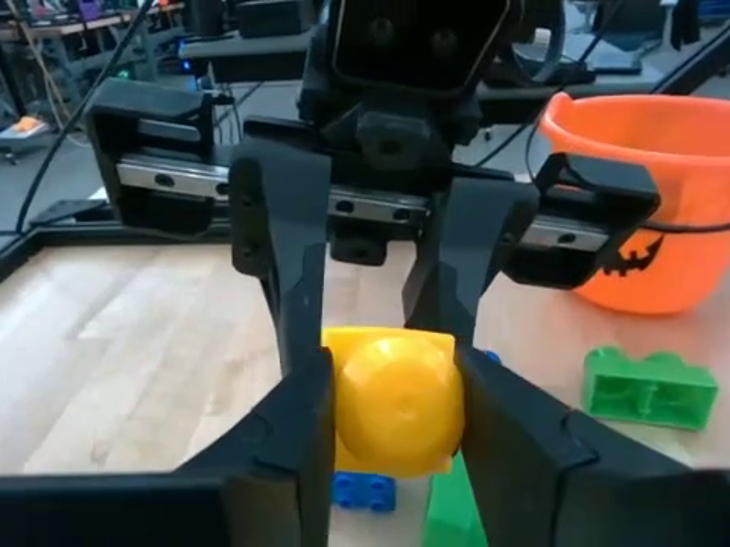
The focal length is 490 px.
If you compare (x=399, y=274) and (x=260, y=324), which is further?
(x=399, y=274)

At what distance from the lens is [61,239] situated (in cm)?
51.2

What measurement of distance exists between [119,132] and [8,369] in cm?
29.6

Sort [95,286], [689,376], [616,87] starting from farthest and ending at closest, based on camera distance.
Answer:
1. [616,87]
2. [95,286]
3. [689,376]

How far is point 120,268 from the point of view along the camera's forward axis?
47.2 cm

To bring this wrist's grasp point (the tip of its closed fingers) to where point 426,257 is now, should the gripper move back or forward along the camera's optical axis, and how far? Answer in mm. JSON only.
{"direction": "forward", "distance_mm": 52}

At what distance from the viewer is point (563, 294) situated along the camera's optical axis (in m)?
0.407

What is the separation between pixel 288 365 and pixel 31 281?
442mm

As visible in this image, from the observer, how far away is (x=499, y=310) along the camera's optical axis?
39.0 centimetres

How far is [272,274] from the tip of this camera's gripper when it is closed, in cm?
5.1

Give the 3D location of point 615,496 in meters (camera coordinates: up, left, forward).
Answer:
(-0.023, -0.025, 0.051)

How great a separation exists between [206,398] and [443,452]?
0.848ft

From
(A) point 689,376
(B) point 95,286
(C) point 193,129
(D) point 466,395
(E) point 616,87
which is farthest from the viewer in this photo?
(E) point 616,87

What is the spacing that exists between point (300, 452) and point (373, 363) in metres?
0.034

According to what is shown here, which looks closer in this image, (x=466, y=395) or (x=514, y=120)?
(x=466, y=395)

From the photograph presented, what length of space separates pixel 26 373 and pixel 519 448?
38.7cm

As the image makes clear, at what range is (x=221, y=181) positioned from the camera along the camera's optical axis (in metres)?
0.158

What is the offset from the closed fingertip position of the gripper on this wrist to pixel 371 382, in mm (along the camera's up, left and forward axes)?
(-1, 4, -16)

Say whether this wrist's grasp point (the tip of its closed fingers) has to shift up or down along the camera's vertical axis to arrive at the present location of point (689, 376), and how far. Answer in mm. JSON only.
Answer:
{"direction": "down", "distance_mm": 37}

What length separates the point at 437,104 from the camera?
6.54 inches

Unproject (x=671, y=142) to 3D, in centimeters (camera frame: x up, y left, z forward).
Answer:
(10.3, -23.9, 39.4)

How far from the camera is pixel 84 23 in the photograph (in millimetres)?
3927

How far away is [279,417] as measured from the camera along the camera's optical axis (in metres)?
0.072

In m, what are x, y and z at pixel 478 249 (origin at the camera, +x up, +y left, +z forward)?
(0.007, -0.034, 0.152)

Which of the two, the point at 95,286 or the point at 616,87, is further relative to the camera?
the point at 616,87

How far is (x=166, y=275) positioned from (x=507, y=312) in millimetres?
306

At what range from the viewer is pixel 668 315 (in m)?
0.378
